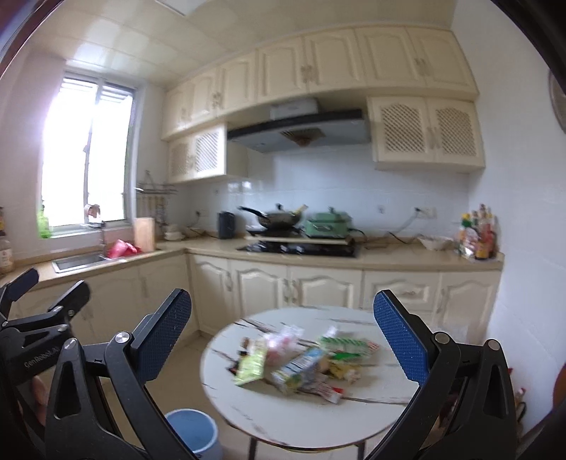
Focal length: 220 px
Operator: What's the z-distance of the beige counter located at (407,262) from the camera? Measure in metres.
Robot: About 0.94 metres
Operator: What's the z-distance of pixel (163,263) from the camera? Measure in metres.
Robot: About 1.28 metres
Operator: What's the z-distance of pixel (287,221) from the camera? Measure in metres.
Robot: About 1.37 metres
Operator: What's the z-distance of pixel (163,212) from the camera? Measure in metres.
Robot: About 1.86 metres
Operator: What's the z-distance of pixel (175,176) from the camera? Measure in metres.
Robot: About 1.86 metres
Operator: What's the z-distance of pixel (324,322) from the camera? Measure in metres.
Robot: About 0.63 metres
Operator: From this vantage point, how far off is pixel (110,133)? Measure in metres.
Robot: About 1.39 metres
Operator: Pixel (167,92) is how far from the camera? Measure in metres.
Robot: About 1.74 metres
